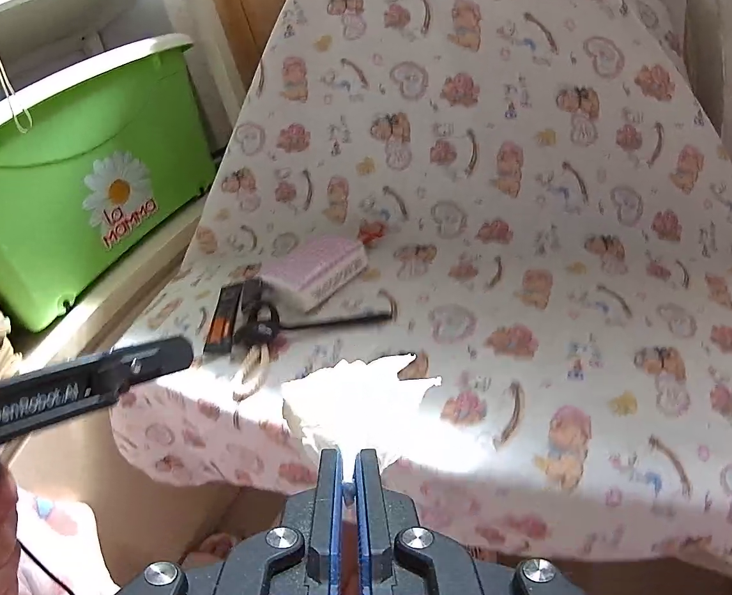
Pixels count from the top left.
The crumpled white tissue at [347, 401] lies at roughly 14 cm from the camera.
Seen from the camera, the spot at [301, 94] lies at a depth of 34 cm.
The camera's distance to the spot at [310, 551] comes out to 7 cm.
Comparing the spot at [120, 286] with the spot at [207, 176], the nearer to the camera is the spot at [120, 286].
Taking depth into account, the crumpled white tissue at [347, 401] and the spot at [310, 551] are 8 cm apart.
